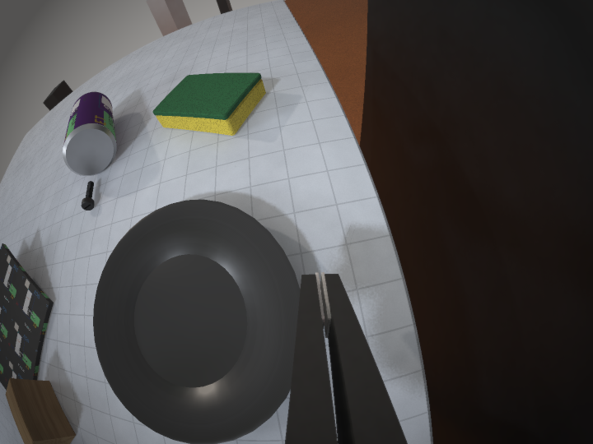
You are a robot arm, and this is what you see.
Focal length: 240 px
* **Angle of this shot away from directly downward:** 26 deg
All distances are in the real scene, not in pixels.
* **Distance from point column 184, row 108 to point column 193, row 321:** 0.182 meters
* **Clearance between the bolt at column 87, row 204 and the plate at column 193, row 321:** 0.092 meters
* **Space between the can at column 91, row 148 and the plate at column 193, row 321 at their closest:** 0.126 meters
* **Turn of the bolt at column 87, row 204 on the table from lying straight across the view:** 67 deg
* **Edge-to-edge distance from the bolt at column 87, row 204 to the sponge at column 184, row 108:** 0.102 meters
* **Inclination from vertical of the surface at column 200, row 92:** 90 deg
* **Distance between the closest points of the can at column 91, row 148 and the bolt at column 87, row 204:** 0.009 meters
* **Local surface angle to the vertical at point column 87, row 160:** 0 deg
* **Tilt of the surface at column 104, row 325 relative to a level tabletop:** 20 deg
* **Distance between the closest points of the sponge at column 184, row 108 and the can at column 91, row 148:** 0.052 meters
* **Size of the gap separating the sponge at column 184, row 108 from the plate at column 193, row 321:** 0.073 meters
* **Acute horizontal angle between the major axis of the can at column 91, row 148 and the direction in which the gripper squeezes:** 54 deg
